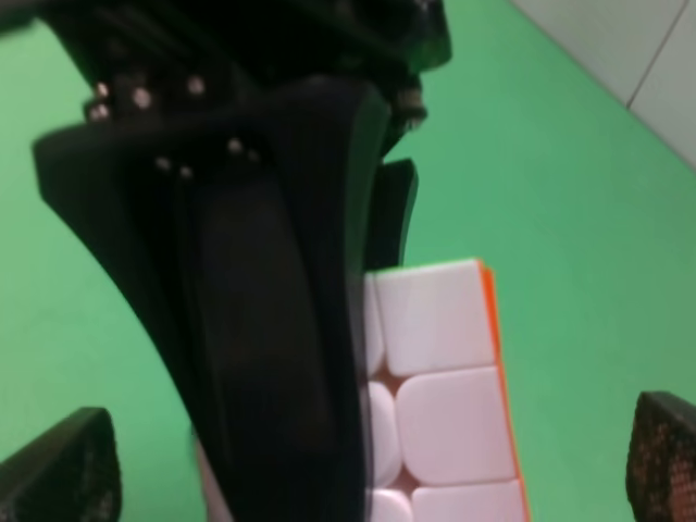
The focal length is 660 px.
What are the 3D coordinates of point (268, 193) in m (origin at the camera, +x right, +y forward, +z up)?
(-0.012, 0.099, 0.010)

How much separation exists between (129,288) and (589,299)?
38.9cm

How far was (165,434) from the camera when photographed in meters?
0.349

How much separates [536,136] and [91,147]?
47.9 centimetres

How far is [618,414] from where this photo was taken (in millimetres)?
391

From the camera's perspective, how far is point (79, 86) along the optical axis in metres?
0.494

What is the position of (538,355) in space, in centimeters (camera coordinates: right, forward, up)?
(11.6, 40.9, -5.7)

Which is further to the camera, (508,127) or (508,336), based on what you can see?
(508,127)

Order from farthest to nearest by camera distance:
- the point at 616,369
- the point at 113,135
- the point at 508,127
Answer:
1. the point at 508,127
2. the point at 616,369
3. the point at 113,135

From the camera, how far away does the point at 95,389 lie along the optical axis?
14.11 inches

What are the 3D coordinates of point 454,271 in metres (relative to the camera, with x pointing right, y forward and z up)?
(0.017, 0.111, -0.002)

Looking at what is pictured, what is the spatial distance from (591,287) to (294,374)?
38.3 cm

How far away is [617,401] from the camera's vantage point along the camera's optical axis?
1.302 feet

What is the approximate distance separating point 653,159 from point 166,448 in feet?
1.384

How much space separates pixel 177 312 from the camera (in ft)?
0.342

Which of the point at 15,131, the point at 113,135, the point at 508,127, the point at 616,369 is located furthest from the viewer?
the point at 508,127

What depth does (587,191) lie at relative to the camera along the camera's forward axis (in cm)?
49.9

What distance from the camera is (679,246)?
0.478 m

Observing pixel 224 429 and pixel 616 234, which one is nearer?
pixel 224 429

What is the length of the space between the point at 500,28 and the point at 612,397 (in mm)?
363

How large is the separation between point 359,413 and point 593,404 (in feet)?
1.073

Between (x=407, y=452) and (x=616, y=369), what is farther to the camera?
(x=616, y=369)

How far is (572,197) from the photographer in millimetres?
494
